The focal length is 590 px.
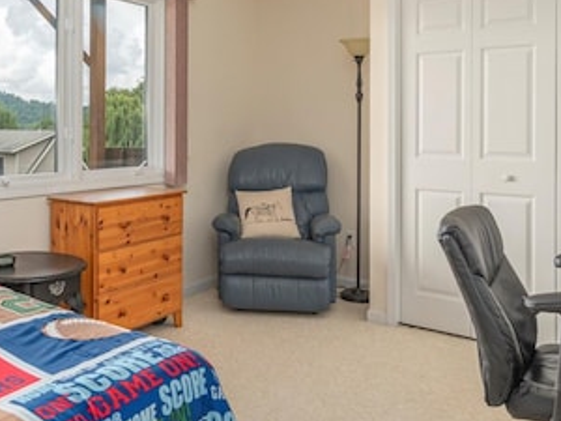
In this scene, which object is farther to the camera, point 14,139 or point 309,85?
point 309,85

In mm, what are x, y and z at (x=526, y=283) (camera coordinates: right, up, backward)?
(1344, -374, -3542)

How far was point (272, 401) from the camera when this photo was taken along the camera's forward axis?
2.79 m

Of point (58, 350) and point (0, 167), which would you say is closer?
point (58, 350)

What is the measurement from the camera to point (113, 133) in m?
3.83

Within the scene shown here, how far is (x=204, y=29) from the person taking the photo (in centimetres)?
428

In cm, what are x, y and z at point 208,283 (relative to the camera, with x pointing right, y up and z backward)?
(-56, -53, -457)

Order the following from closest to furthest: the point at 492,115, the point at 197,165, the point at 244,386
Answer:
the point at 244,386 → the point at 492,115 → the point at 197,165

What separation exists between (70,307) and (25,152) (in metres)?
1.00

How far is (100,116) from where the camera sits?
3.71 meters

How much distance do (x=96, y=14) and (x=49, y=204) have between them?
1265mm

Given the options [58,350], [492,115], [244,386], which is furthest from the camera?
[492,115]

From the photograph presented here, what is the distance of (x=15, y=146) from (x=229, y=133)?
1.82 metres

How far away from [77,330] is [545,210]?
2.63m

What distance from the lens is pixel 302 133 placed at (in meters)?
4.76

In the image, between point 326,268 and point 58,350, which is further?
point 326,268

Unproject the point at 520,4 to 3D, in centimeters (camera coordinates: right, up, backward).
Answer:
(132, 115, -330)

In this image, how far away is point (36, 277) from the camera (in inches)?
102

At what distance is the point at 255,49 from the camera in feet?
15.9

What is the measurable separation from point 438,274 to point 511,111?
105cm

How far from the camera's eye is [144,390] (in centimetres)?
148

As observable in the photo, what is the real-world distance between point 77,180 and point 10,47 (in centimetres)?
88

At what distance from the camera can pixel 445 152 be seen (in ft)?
12.0
